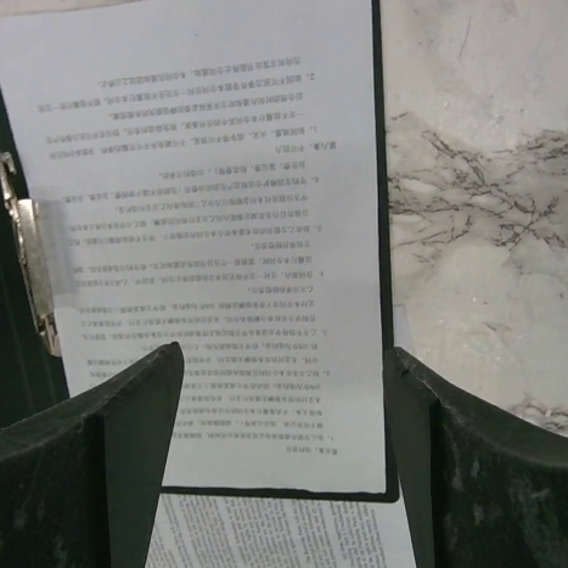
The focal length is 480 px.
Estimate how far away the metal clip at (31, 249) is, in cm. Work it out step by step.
True span ≈ 13.3 cm
Edges: (7, 152), (58, 355)
Span in the image = √((58 − 7)² + (355 − 152)²) = 209 px
Depth = focal length × true span ÷ span in the image = 480 × 13.3 ÷ 209 = 30.5 cm
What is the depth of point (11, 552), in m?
0.07
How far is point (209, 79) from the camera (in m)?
0.26
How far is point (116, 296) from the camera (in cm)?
30.2
